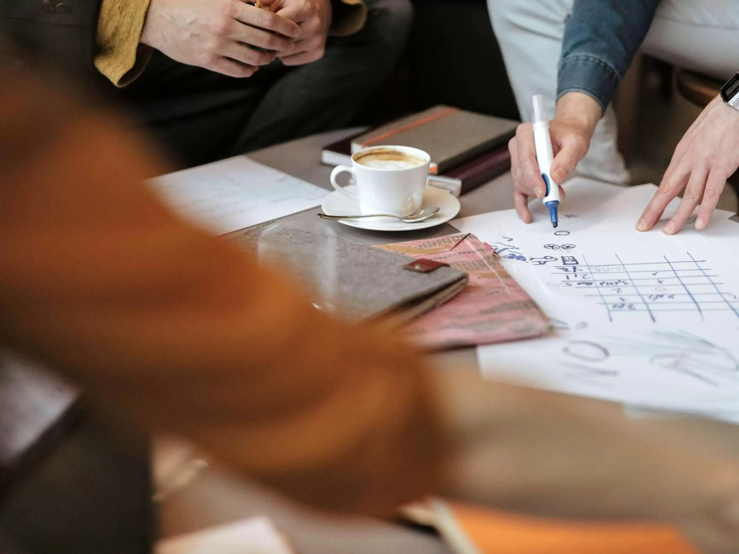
Input: How far into the scene is the white saucer, counting from the camera?
(A) 14.5 inches (B) 39.8 inches (C) 24.0 inches (D) 8.8 inches
Output: B
Input: Figure out the length of the white saucer.
(A) 5.6 inches (B) 1.8 inches (C) 3.2 inches
Output: A
Input: closer one? the handwritten note on paper near x=235, y=194 / the gray notebook near x=374, y=278
(A) the gray notebook (B) the handwritten note on paper
Output: A
Input: checking depth order, the pink paper folder or the dark hardcover book near x=442, y=135 nearer the camera?
(A) the pink paper folder (B) the dark hardcover book
Output: A
